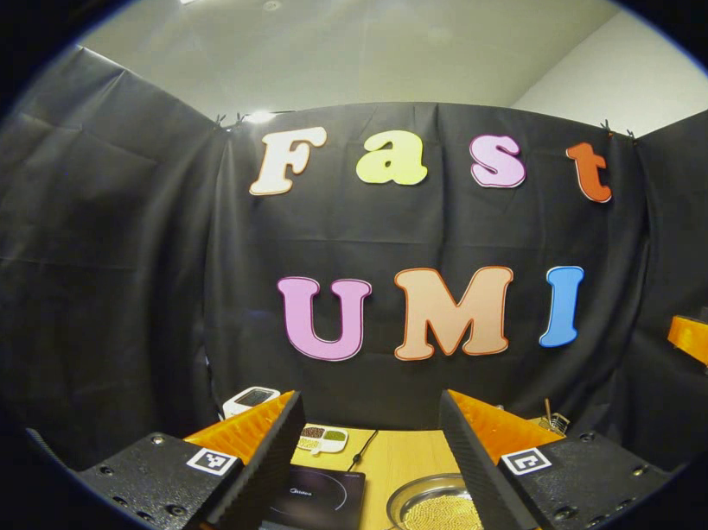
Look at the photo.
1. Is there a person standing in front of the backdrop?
No
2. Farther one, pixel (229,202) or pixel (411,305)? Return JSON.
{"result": "pixel (229,202)"}
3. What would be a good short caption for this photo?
Robot gripper facing colorful letters on a black curtain
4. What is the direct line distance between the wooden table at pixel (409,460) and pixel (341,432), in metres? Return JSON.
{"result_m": 0.261}
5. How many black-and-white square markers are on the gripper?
Two
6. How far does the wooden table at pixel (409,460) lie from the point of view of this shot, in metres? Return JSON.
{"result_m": 0.585}
